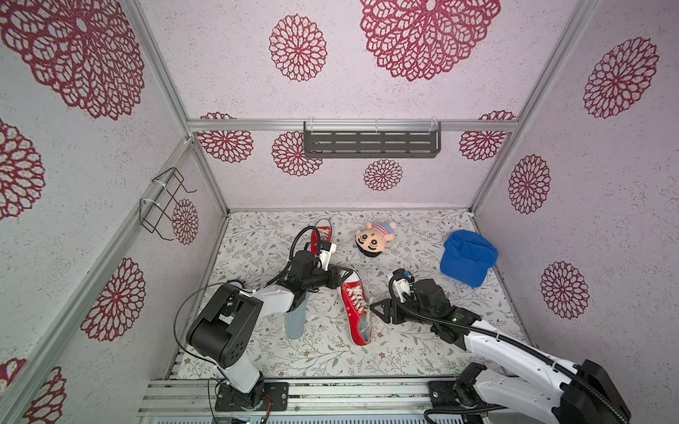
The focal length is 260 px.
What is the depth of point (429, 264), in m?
1.050
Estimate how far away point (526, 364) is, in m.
0.476
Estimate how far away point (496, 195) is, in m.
1.138
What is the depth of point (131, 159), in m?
0.714
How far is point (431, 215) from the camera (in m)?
1.223
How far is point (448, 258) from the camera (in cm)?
105.5
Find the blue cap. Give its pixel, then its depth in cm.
(467, 258), 102.3 cm
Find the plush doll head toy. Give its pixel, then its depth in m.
(371, 241), 1.016 m
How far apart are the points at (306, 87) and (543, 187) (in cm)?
85.0
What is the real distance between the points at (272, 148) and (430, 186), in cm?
70.8
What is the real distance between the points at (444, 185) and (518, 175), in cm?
28.2
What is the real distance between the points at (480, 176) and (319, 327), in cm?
92.7
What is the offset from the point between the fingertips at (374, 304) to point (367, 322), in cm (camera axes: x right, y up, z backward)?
-1.9, -5.9, -1.0
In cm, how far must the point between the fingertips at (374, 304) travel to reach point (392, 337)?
16.0
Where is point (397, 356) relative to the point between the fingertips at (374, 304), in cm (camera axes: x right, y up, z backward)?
7.8, -17.2, -3.0
